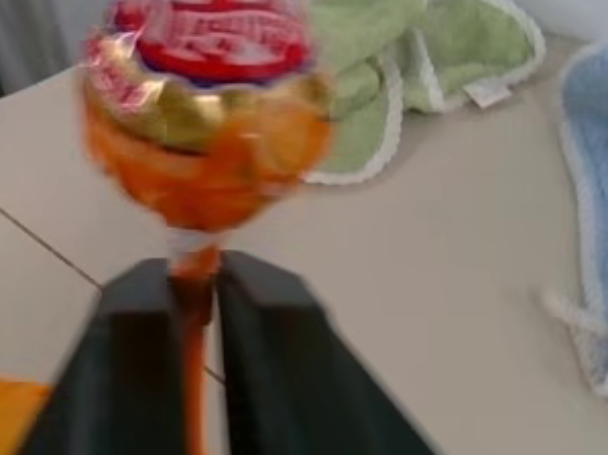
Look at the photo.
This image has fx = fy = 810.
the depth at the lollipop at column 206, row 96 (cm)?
Roughly 8.1 cm.
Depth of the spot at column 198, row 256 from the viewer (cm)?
9.4 cm or so.
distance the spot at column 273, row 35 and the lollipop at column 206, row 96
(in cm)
1.2 cm
